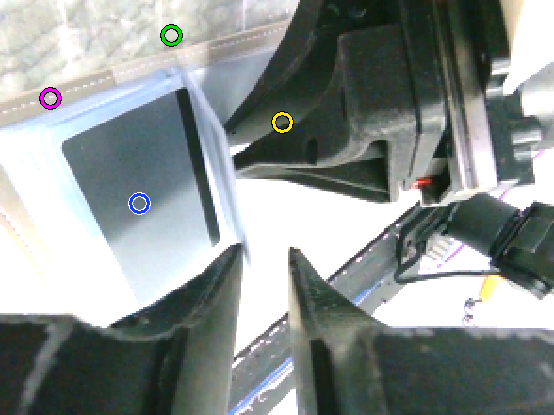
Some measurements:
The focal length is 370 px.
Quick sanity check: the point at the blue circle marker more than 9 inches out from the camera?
no
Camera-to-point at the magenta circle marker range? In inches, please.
5.3
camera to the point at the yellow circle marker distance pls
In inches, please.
5.9
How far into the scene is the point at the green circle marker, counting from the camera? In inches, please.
6.0
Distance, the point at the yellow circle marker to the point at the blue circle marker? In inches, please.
2.6
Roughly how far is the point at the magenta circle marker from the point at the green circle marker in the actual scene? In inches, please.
2.1
